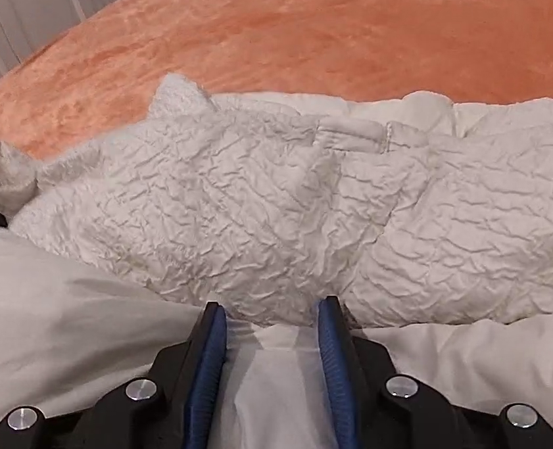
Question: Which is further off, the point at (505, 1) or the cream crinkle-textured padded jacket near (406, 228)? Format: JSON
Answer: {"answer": "point at (505, 1)"}

